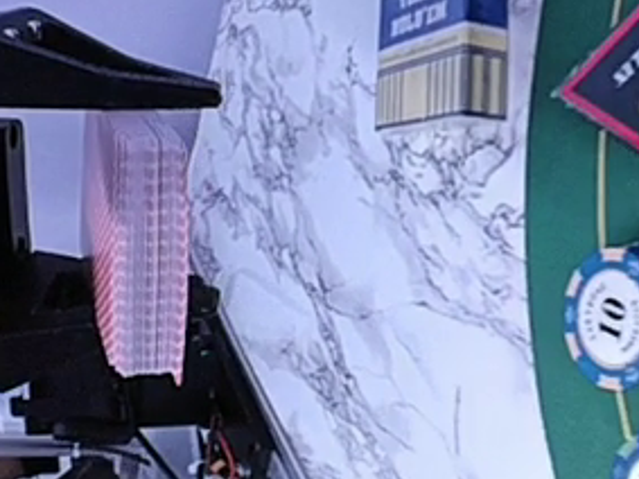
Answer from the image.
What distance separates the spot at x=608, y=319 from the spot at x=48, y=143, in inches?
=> Best guess: 22.6 inches.
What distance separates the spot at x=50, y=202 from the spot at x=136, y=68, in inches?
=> Best guess: 19.9 inches.
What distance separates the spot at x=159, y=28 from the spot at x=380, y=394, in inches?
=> Best guess: 16.3 inches.
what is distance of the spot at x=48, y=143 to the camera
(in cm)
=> I'd estimate 66.7 centimeters.
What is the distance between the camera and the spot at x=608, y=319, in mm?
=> Its depth is about 204 millimeters.
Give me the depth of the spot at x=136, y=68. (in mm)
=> Approximately 230 millimeters.
